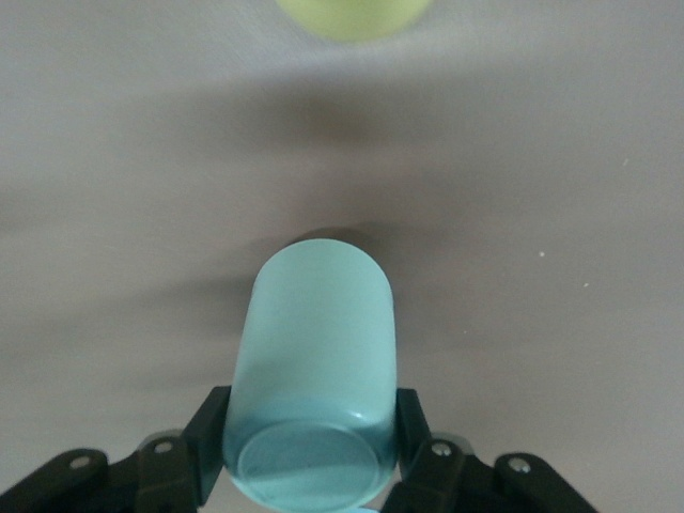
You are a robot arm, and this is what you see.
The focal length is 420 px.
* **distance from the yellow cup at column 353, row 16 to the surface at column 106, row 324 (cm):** 19.7
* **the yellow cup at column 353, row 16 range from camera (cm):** 16.1
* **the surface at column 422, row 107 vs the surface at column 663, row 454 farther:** surface at column 663, row 454
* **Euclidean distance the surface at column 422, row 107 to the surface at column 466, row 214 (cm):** 5.4
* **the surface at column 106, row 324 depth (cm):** 22.3
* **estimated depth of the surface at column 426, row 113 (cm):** 17.7
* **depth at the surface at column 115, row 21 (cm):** 16.3
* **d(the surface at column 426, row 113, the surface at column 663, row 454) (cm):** 26.8
